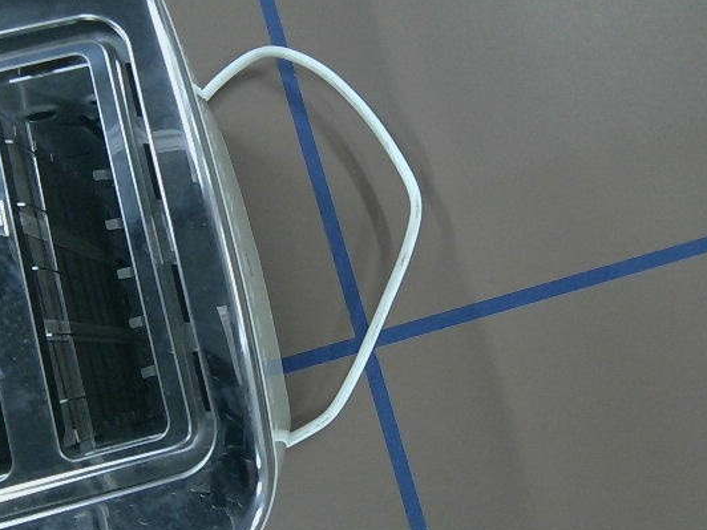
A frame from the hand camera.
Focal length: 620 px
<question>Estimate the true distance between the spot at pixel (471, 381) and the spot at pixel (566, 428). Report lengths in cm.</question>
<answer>6.7 centimeters or so.</answer>
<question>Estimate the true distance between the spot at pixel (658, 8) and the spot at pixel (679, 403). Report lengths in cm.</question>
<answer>27.1 centimeters or so.</answer>
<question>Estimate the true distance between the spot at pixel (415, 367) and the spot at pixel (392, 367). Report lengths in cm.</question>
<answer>1.4 centimeters or so.</answer>
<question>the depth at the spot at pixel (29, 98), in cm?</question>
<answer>It's roughly 23.9 centimeters from the lens.</answer>
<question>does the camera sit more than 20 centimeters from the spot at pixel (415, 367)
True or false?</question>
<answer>true</answer>
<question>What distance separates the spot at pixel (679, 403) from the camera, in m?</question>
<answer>0.402 meters.</answer>
